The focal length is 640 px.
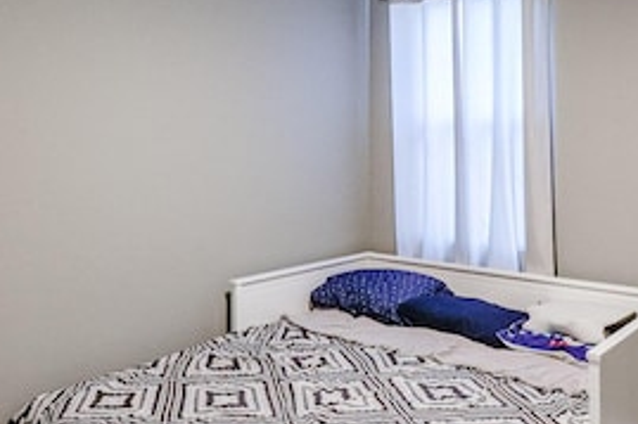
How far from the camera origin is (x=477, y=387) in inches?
90.7

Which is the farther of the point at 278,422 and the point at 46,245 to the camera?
the point at 46,245

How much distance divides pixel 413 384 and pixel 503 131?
143cm

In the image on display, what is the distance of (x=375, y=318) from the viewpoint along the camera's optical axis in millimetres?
3172

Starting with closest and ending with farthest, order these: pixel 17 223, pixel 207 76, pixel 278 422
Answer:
1. pixel 278 422
2. pixel 17 223
3. pixel 207 76

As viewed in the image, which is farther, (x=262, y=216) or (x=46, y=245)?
(x=262, y=216)

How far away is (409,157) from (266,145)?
818mm

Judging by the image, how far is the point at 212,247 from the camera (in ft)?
10.6

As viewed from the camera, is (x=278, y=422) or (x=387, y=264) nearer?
(x=278, y=422)

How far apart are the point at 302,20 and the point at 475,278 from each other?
1.68 metres

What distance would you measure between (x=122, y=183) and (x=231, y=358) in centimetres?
87

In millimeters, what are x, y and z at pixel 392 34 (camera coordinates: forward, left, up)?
(3666, -445, 1051)

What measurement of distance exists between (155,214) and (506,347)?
164 cm

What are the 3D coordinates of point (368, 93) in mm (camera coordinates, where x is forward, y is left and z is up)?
(3897, -326, 736)

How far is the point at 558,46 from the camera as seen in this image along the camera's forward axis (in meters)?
2.93

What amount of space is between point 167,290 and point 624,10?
2.45m

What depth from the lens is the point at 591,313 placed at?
2.70m

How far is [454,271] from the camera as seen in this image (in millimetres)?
3354

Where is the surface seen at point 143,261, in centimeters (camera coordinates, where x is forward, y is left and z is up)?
(301, 71, -20)

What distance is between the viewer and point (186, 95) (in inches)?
122

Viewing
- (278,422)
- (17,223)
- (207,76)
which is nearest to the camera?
(278,422)

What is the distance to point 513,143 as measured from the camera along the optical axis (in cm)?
315

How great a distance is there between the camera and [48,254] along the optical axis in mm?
2759
